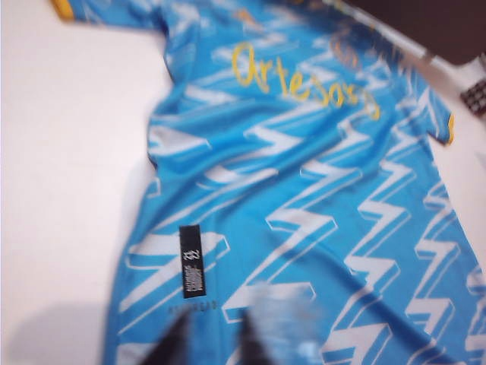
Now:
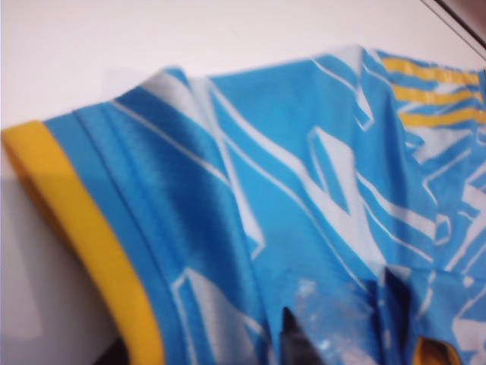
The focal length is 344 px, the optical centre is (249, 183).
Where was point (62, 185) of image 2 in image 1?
out of view
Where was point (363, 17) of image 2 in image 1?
out of view
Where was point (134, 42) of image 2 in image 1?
out of view
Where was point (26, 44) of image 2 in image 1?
out of view
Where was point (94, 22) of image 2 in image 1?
out of view
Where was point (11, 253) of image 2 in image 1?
out of view
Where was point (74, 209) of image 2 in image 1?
out of view
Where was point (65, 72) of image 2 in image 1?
out of view
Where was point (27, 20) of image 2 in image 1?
out of view
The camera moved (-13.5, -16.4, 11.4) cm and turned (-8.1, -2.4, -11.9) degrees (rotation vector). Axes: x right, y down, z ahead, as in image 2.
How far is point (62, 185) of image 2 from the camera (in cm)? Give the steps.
Same point in image 1: out of view, so can't triangulate
Depth ≈ 10.0 cm
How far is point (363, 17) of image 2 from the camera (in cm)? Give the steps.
Same point in image 1: out of view, so can't triangulate
Depth ≈ 22.4 cm
